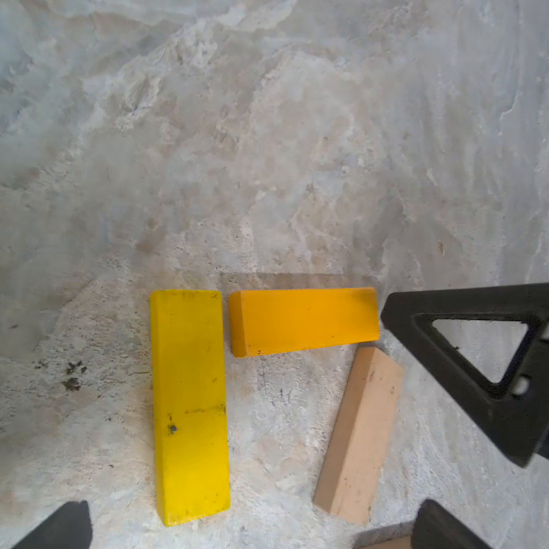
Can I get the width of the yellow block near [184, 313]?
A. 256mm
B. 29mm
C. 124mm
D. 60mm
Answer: B
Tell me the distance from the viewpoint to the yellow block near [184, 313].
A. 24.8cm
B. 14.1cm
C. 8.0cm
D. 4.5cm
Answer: B
